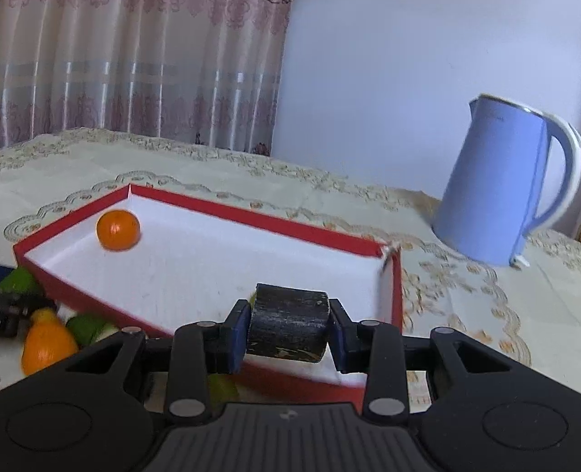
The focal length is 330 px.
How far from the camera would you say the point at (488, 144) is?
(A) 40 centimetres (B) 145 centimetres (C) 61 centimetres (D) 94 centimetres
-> (A)
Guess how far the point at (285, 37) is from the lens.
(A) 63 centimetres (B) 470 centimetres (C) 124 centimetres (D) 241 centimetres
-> (C)
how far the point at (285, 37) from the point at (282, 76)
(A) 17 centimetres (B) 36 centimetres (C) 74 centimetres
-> (A)
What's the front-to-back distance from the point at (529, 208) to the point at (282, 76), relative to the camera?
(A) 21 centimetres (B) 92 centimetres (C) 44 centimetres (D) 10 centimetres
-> (B)
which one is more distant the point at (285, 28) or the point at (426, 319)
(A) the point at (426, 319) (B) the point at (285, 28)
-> (B)
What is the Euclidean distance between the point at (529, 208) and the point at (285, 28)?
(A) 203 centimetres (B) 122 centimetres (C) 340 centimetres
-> (B)
